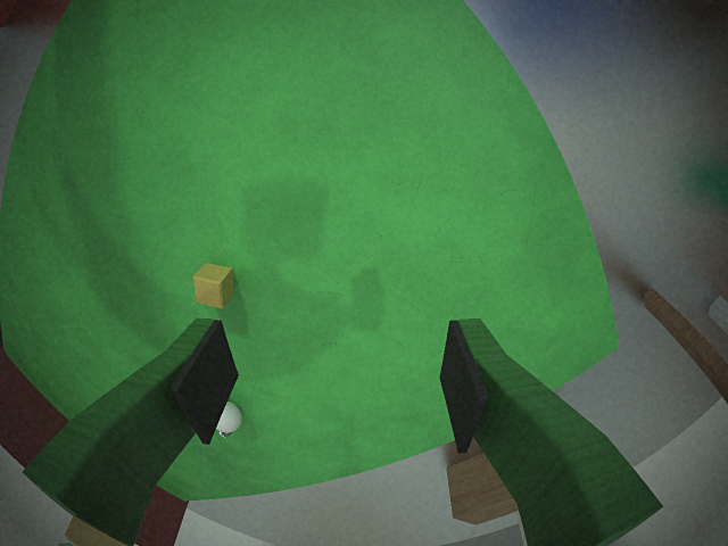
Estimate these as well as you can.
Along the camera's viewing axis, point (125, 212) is 170 mm out.
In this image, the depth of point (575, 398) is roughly 1378 mm.
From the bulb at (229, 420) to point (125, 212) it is 193 mm.
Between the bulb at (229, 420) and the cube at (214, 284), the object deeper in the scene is the bulb.
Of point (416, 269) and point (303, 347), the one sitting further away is point (303, 347).
